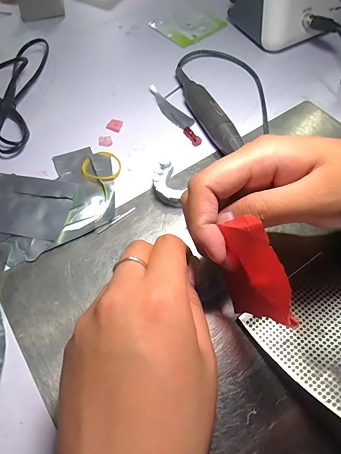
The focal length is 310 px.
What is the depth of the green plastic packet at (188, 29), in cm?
47.0
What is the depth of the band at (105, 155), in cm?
33.1
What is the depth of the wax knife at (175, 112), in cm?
36.9
